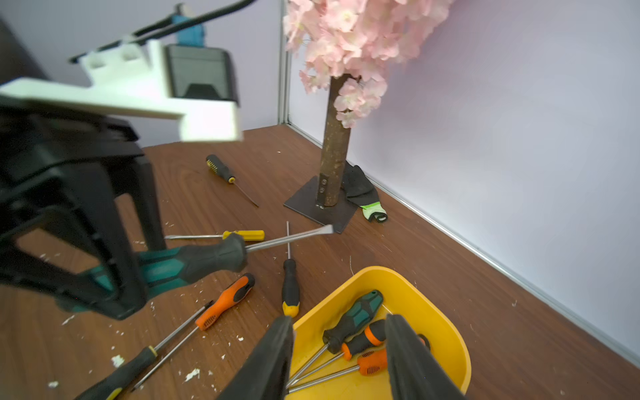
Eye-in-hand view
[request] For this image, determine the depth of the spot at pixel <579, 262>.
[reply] The spot at pixel <579, 262> is at a depth of 399 mm.
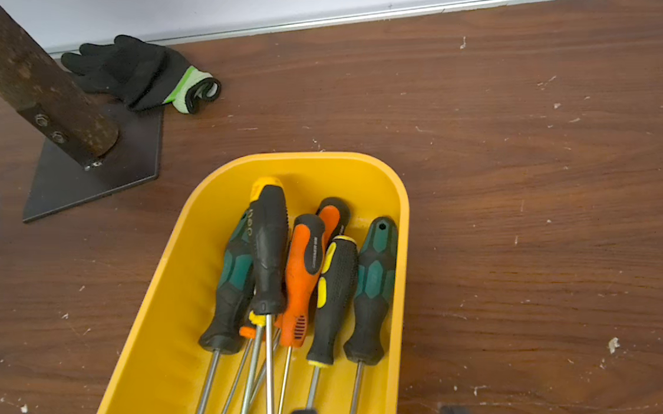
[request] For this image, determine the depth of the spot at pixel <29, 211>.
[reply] The spot at pixel <29, 211> is at a depth of 454 mm.
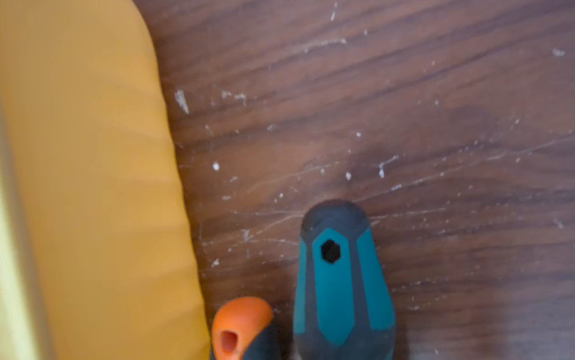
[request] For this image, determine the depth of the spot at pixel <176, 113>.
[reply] The spot at pixel <176, 113> is at a depth of 149 mm.
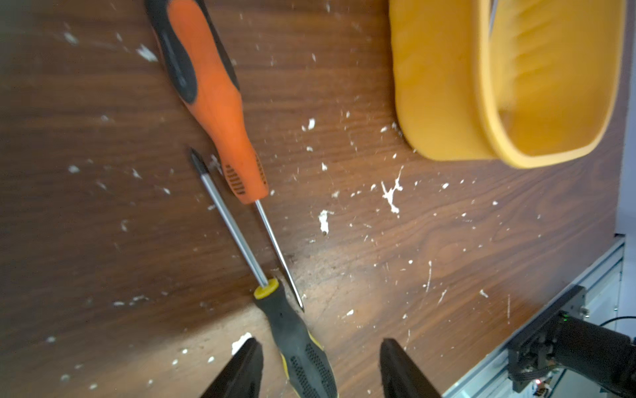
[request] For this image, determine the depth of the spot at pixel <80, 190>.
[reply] The spot at pixel <80, 190> is at a depth of 93 mm.
